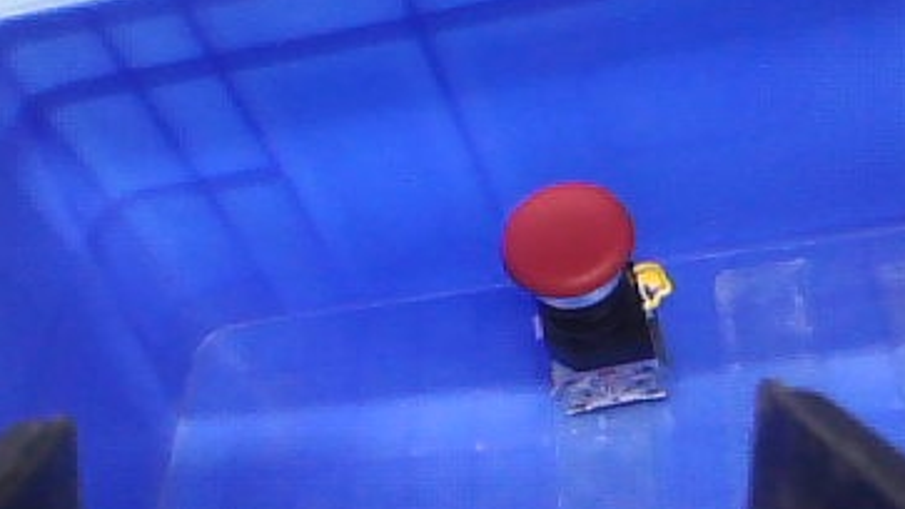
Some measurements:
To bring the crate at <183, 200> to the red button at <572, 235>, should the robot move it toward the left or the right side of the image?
right

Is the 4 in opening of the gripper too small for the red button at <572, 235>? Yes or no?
No.

